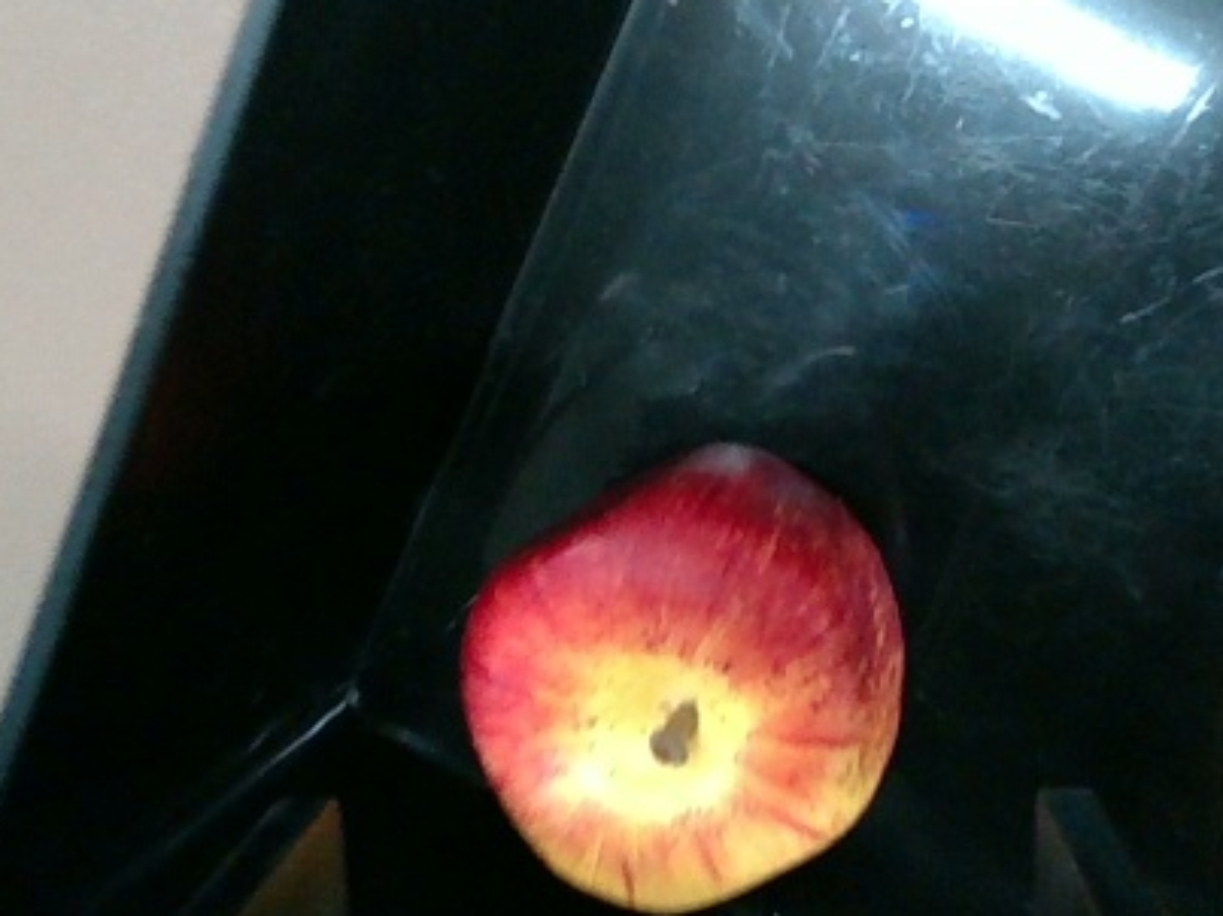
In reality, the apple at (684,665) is 6.9 centimetres wide.
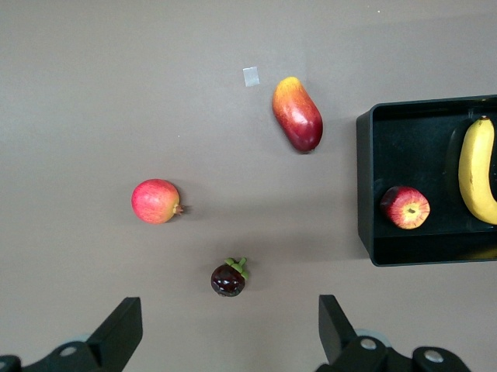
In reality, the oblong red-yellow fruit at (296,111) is 6.2 centimetres wide.
